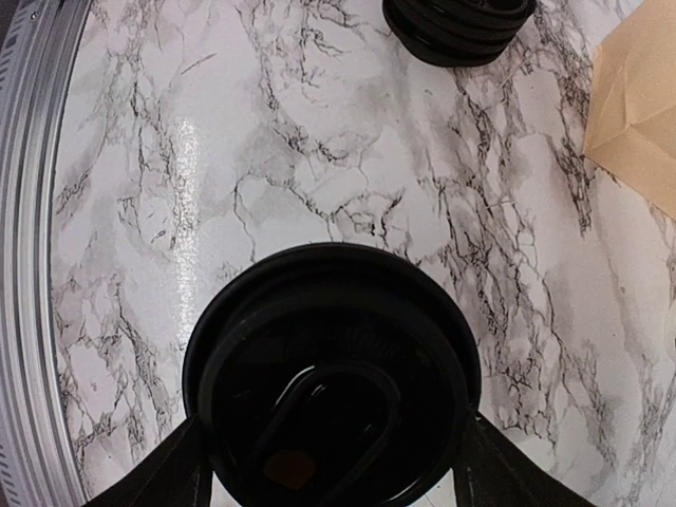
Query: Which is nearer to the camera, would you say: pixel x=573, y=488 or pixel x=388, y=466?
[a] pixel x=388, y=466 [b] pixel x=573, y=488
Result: [a] pixel x=388, y=466
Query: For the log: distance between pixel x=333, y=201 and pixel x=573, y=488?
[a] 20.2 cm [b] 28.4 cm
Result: [b] 28.4 cm
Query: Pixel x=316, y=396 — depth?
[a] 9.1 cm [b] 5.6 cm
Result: [a] 9.1 cm
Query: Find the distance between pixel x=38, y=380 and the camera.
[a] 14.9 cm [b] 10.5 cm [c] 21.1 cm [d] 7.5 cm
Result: [c] 21.1 cm
